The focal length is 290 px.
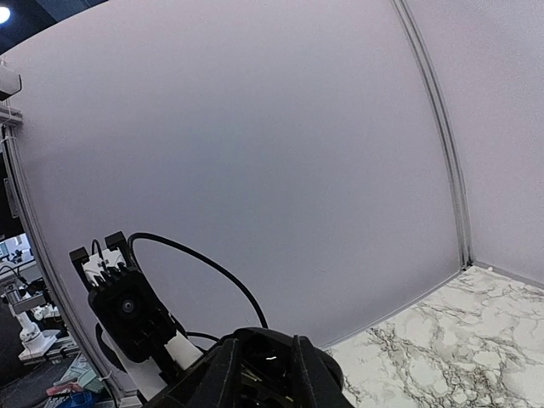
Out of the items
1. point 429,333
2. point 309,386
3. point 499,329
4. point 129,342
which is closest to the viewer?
point 309,386

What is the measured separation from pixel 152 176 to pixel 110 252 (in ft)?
0.71

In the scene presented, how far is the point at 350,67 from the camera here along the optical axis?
62.0cm

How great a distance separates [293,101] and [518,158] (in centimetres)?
52.6

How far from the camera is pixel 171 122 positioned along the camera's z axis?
1.844 feet

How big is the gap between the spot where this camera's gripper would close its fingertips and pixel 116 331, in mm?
96

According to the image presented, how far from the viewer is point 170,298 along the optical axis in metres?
0.59

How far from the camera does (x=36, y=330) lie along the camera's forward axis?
87.9 cm

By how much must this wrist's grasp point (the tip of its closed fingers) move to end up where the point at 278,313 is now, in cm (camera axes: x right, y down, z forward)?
(3.0, 20.1, 54.3)

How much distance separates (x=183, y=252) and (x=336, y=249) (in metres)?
0.34

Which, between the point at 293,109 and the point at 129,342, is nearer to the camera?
the point at 129,342

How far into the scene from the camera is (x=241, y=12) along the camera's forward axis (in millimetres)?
563

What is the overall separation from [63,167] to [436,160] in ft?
2.97

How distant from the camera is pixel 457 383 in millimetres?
348

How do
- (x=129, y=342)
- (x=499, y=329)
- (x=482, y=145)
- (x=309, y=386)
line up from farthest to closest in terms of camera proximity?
(x=482, y=145)
(x=499, y=329)
(x=129, y=342)
(x=309, y=386)

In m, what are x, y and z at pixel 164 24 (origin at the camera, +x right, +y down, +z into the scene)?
(-0.220, -0.390, 0.536)

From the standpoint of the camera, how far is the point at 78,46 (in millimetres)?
504

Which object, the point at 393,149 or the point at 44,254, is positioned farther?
the point at 393,149

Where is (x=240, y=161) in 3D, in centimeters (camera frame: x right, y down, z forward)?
(-4.8, -8.4, 59.4)

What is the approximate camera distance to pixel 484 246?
645 millimetres

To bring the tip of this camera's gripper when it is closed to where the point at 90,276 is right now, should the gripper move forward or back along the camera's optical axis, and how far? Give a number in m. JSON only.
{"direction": "forward", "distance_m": 0.256}

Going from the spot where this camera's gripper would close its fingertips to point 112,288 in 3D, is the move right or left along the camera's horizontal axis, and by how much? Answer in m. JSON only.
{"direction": "left", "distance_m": 0.083}

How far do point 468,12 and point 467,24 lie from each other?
0.03m

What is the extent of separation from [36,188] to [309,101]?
64.3 centimetres

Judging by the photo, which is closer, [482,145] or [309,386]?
[309,386]

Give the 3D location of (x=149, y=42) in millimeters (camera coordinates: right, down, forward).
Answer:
(-249, -346, 535)

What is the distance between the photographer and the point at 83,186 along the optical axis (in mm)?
540
